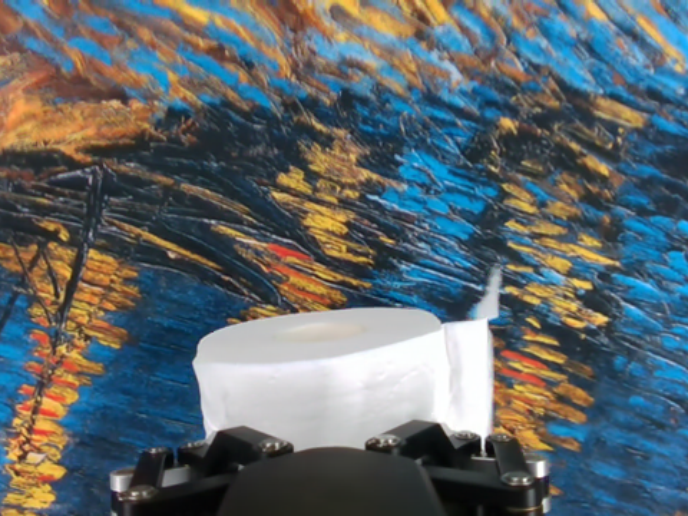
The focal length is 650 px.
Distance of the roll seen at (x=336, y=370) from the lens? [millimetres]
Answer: 208
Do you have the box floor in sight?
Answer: No.
